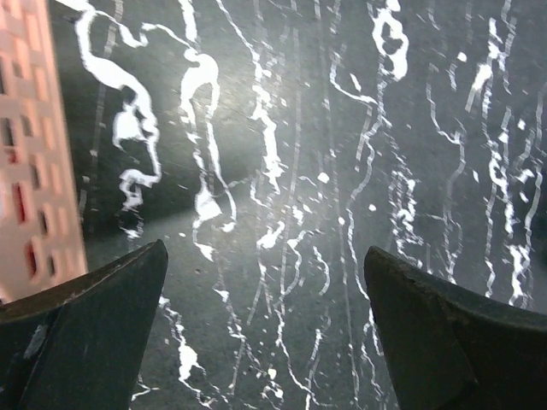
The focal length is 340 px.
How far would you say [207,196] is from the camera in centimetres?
20.1

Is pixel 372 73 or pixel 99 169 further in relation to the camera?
pixel 372 73

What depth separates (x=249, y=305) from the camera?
0.760 ft

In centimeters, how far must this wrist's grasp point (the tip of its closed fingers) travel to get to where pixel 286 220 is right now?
7.7

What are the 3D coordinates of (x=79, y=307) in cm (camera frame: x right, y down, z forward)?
(-4.6, 2.5, 8.2)

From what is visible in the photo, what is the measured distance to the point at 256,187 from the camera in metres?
0.211

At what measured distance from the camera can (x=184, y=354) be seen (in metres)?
0.224

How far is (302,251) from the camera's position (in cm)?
23.5

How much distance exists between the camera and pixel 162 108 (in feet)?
0.592

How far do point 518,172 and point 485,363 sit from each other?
29.3cm

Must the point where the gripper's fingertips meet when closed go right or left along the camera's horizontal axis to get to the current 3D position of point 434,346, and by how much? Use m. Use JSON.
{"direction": "right", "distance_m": 0.044}

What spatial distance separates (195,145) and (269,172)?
4.9 centimetres

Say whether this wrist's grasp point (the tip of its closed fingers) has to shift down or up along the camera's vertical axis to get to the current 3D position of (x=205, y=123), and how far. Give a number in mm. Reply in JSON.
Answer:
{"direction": "up", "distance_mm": 67}

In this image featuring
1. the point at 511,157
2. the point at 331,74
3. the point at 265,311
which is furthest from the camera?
the point at 511,157

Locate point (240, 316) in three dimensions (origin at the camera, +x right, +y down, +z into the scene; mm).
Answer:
(-18, 75, 231)

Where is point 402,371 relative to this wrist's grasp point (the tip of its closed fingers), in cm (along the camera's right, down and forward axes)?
(4.4, 3.3, -4.5)

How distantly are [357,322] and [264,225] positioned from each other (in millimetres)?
123

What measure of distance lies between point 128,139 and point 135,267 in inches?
3.52

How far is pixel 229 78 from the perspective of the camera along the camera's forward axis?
0.188 metres

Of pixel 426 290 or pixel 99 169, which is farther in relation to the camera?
pixel 99 169

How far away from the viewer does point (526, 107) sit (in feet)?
0.896

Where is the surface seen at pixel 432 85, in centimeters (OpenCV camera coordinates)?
(11.8, -8.7, 23.6)

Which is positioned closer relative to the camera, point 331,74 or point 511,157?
point 331,74

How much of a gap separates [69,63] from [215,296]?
0.509 feet

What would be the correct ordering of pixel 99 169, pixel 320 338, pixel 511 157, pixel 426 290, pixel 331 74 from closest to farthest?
pixel 426 290 < pixel 99 169 < pixel 331 74 < pixel 320 338 < pixel 511 157

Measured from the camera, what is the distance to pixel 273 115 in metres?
0.202

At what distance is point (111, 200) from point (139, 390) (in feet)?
0.429
